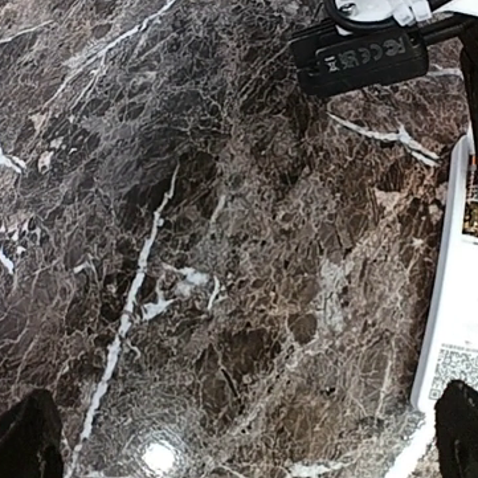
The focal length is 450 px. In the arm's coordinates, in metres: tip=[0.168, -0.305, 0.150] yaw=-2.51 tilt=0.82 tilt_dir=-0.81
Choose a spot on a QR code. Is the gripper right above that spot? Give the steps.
QR code: pixel (460, 363)
Spot straight below the gripper: (285, 382)
Offset right in the image ~ 0.086 m
Offset up in the image ~ 0.003 m
Image right, in the arm's axes = (cos(yaw), sin(yaw)) = (cos(-2.51), sin(-2.51)) = (-0.807, -0.590)
Image up, in the arm's axes = (-sin(yaw), cos(yaw)) = (0.590, -0.807)
Move = offset right * image right + offset up * image up = 0.086 * (-0.807, -0.590) + 0.003 * (0.590, -0.807) = (-0.068, -0.053) m
Goal = tip + move = (0.168, -0.305) + (-0.068, -0.053) = (0.100, -0.358) m
Distance to move = sqrt((-0.068)**2 + (-0.053)**2) = 0.086 m
Lined up (within 0.02 m)? 0.086 >= 0.02, so no
